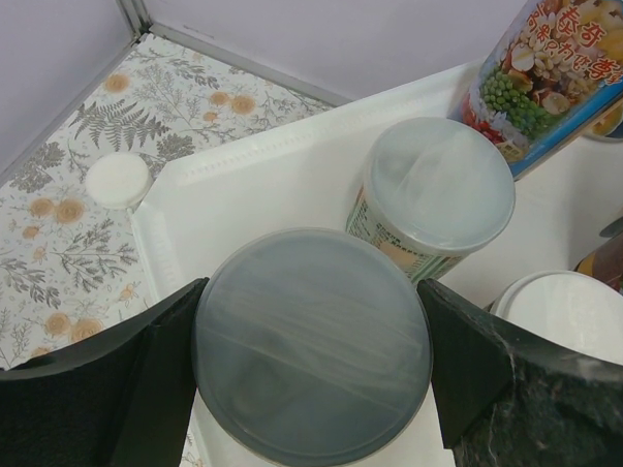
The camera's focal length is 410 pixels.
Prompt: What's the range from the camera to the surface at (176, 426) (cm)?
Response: It's 10.9 cm away.

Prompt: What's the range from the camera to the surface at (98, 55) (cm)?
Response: The camera is 70.3 cm from the surface at (98, 55).

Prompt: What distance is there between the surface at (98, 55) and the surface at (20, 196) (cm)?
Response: Estimated: 29.0 cm.

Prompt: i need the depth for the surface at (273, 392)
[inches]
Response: 4.5 in, roughly.

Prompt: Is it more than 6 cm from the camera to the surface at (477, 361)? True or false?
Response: True

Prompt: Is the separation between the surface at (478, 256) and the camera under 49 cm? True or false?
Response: True

